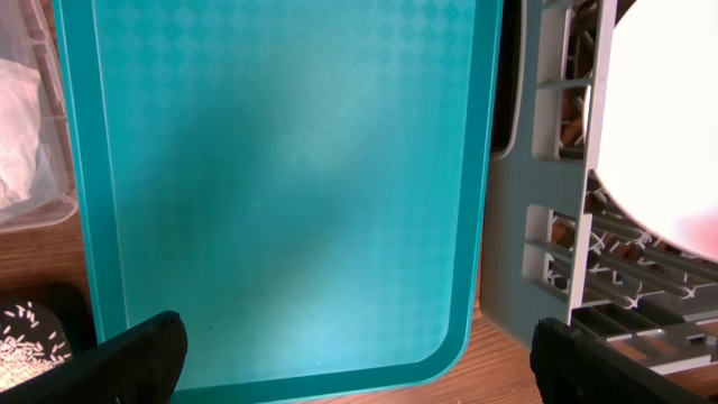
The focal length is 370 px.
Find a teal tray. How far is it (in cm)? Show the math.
Location: (281, 118)
Edges: (81, 201), (482, 201)
Span in the image = 482 - 81 = 401 px
Actual span ≈ 30.2 cm
Depth = focal length · actual span / span in the image = 370 · 30.2 / 401 = 27.9 cm
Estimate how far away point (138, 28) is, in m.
0.24
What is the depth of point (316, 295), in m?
0.31
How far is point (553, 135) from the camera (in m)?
0.26
